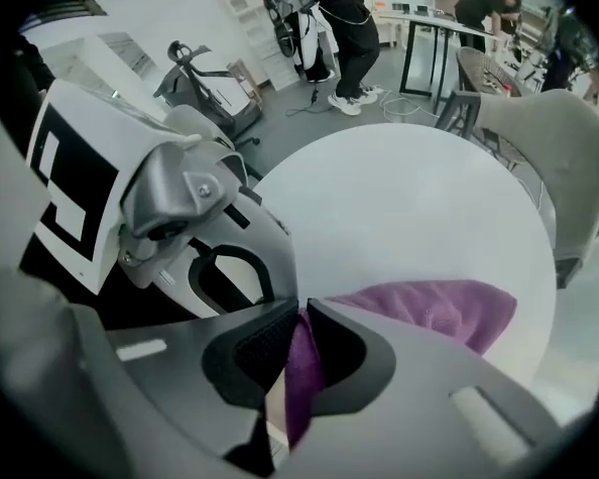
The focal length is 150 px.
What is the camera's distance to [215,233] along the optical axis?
0.252 feet

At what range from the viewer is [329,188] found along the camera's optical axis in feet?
0.62

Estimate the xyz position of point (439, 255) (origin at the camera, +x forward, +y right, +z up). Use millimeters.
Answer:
(122, 140, -20)

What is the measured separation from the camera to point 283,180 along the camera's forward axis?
224 mm

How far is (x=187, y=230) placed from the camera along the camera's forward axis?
6.8cm

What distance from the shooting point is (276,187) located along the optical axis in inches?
8.89

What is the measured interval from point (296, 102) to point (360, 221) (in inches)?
76.30

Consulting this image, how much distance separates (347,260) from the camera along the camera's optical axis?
163mm

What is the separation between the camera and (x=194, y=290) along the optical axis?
88 millimetres

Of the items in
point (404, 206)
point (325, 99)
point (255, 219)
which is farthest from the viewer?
point (325, 99)

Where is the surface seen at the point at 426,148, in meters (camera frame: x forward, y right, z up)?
(0.140, 0.163, 0.113)

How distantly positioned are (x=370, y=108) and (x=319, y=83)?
929 millimetres

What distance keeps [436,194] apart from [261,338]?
20.8 cm

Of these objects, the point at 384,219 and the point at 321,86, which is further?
the point at 321,86

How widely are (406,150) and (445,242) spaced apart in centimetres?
12.3

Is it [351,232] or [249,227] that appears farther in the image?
[351,232]

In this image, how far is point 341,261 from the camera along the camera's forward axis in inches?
6.52

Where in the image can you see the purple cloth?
(435, 312)
